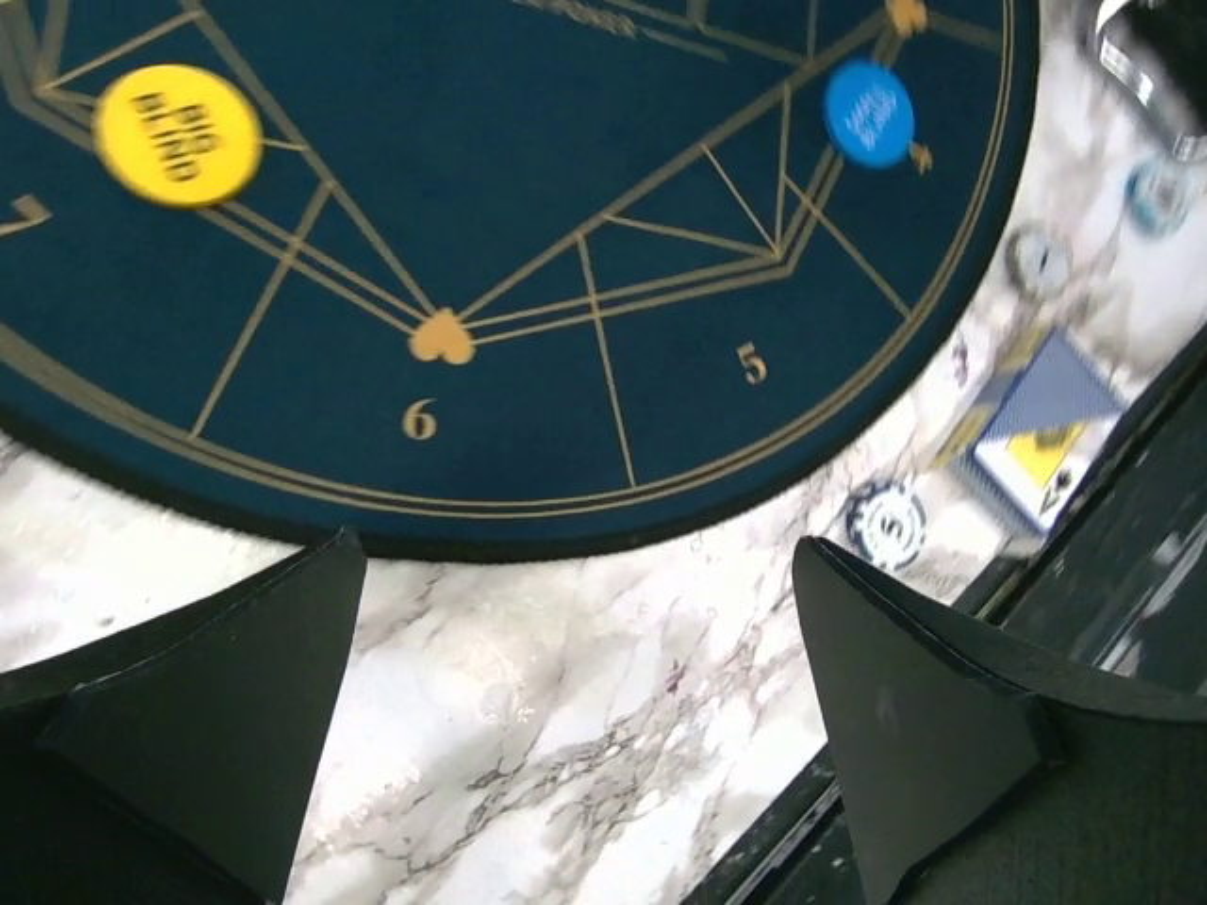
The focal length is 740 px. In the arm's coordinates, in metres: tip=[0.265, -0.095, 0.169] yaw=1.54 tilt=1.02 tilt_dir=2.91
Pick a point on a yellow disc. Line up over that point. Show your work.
Yellow disc: pixel (178, 132)
Going straight down, the gripper lands at: (477, 550)
Offset right in the image ~ -0.112 m
Offset up in the image ~ 0.151 m
Image right, in the arm's axes = (cos(yaw), sin(yaw)) = (cos(1.54), sin(1.54)) = (0.031, 1.000)
Image up, in the arm's axes = (-sin(yaw), cos(yaw)) = (-1.000, 0.031)
Move = offset right * image right + offset up * image up = -0.112 * (0.031, 1.000) + 0.151 * (-1.000, 0.031) = (-0.154, -0.107) m
New position = tip + move = (0.265, -0.095) + (-0.154, -0.107) = (0.111, -0.202) m
Length of the move = sqrt((-0.154)**2 + (-0.107)**2) = 0.188 m
Lined up already (within 0.02 m)? 0.188 >= 0.02, so no
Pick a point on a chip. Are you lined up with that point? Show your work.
Chip: pixel (887, 517)
Going straight down, the gripper lands at: (477, 550)
Offset right in the image ~ 0.194 m
Offset up in the image ~ 0.014 m
Image right, in the arm's axes = (cos(yaw), sin(yaw)) = (cos(1.54), sin(1.54)) = (0.031, 1.000)
Image up, in the arm's axes = (-sin(yaw), cos(yaw)) = (-1.000, 0.031)
Move = offset right * image right + offset up * image up = 0.194 * (0.031, 1.000) + 0.014 * (-1.000, 0.031) = (-0.008, 0.194) m
New position = tip + move = (0.265, -0.095) + (-0.008, 0.194) = (0.257, 0.099) m
Length of the move = sqrt((-0.008)**2 + 0.194**2) = 0.194 m
Lined up (within 0.02 m)? 0.194 >= 0.02, so no
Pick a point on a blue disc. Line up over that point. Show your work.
Blue disc: pixel (870, 108)
Going straight down, the gripper lands at: (477, 550)
Offset right in the image ~ 0.185 m
Offset up in the image ~ 0.213 m
Image right, in the arm's axes = (cos(yaw), sin(yaw)) = (cos(1.54), sin(1.54)) = (0.031, 1.000)
Image up, in the arm's axes = (-sin(yaw), cos(yaw)) = (-1.000, 0.031)
Move = offset right * image right + offset up * image up = 0.185 * (0.031, 1.000) + 0.213 * (-1.000, 0.031) = (-0.207, 0.192) m
New position = tip + move = (0.265, -0.095) + (-0.207, 0.192) = (0.058, 0.097) m
Length of the move = sqrt((-0.207)**2 + 0.192**2) = 0.282 m
Lined up already (within 0.02 m)? 0.282 >= 0.02, so no
